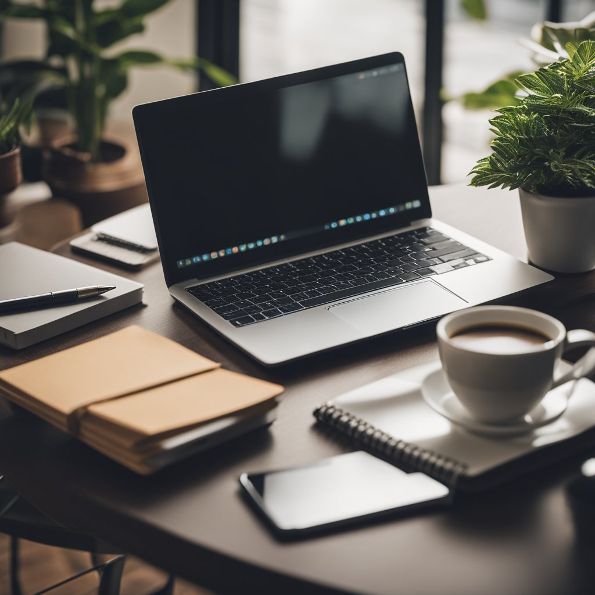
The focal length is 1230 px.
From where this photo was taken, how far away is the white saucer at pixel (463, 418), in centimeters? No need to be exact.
91 cm.
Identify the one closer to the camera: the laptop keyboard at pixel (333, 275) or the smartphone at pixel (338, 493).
The smartphone is in front.
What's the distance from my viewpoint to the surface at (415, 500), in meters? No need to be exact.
Estimated at 0.84 m.
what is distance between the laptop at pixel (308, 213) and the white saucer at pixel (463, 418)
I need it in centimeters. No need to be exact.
approx 36 cm
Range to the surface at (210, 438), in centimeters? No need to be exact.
Approximately 90 cm.
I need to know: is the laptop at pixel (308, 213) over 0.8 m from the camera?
yes
